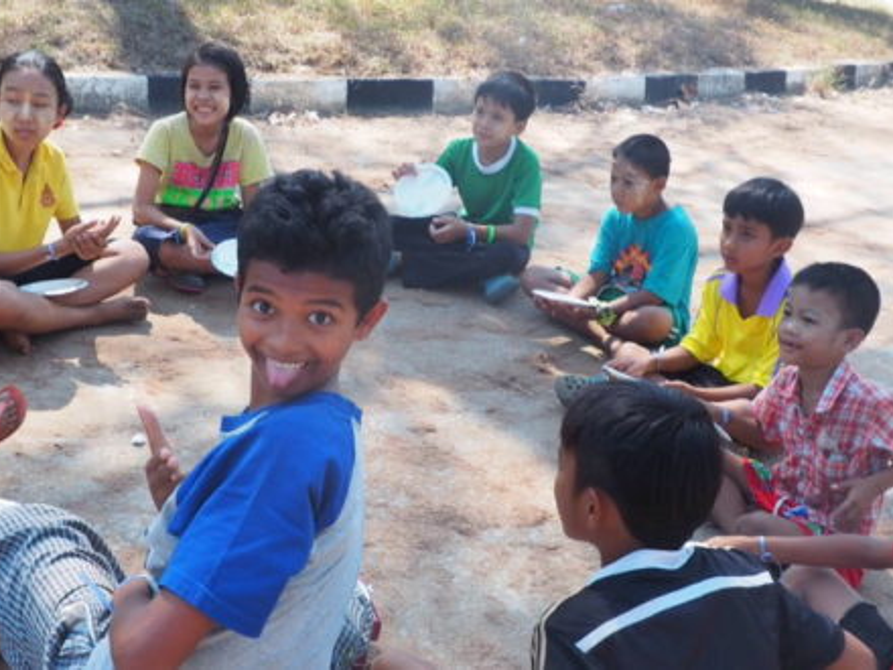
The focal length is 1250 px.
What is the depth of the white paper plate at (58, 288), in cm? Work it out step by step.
Edges: (19, 289), (89, 282)
Actual span ≈ 23.2 cm
Span in the image = √((89 - 19)² + (289 - 282)²) = 70 px
Distance from the camera = focal length × actual span / span in the image = 1250 × 23.2 / 70 = 414.3 cm
